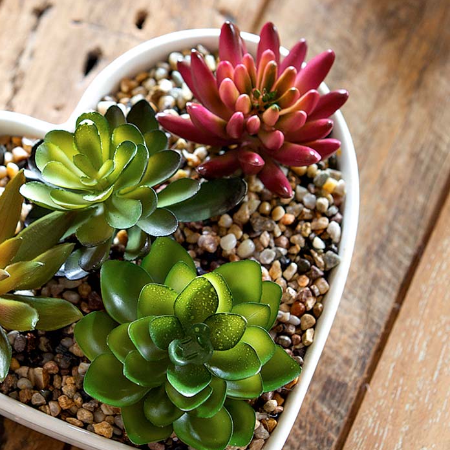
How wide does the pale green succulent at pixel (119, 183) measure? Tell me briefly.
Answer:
Best guess: 3.2 inches.
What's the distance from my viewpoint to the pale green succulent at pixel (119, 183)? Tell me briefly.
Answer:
The depth is 21.5 inches.
